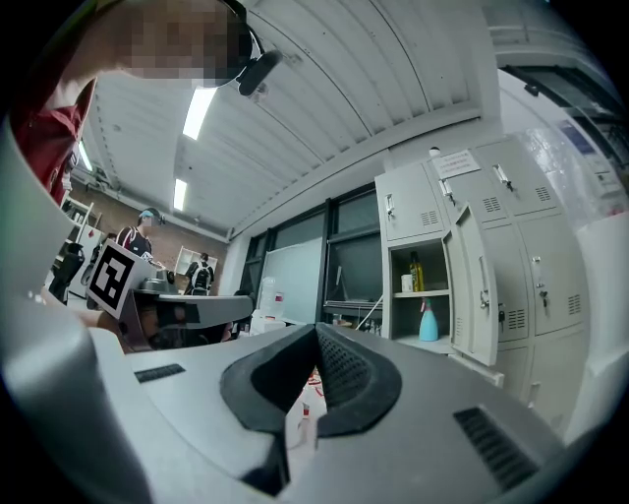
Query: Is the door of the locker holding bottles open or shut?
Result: The door of that locker is open.
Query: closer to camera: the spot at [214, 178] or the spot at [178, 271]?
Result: spot at [214, 178]
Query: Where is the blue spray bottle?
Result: Inside the locker, below the shelf
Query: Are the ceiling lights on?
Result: Yes, the ceiling lights are on.
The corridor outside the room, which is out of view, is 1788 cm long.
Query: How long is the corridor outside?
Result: The corridor outside is 1788 cm long.
